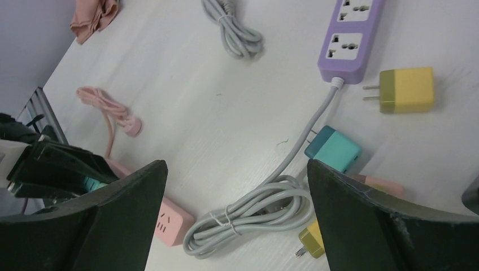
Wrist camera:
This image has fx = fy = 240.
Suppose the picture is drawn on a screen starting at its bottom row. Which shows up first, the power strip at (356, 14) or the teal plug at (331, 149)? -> the teal plug
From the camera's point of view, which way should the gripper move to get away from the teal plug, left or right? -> left
